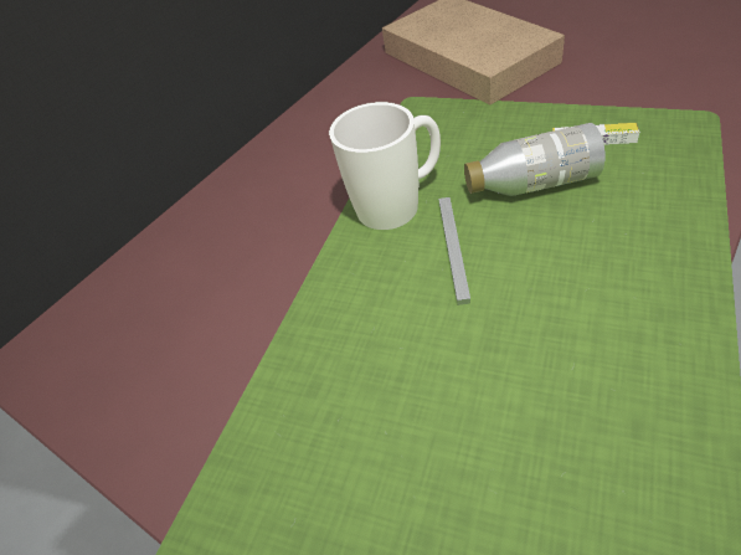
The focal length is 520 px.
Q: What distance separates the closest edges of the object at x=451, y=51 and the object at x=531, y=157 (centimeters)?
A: 13.2
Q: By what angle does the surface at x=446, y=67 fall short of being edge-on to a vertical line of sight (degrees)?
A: 0
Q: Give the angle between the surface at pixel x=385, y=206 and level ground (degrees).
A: 85
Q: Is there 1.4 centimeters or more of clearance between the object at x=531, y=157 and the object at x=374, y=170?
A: Yes
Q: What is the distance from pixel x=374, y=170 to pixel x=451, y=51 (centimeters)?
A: 29.9
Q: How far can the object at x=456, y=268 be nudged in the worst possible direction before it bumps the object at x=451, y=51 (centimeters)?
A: 18.2
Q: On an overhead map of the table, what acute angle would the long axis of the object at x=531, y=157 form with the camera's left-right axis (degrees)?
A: 9
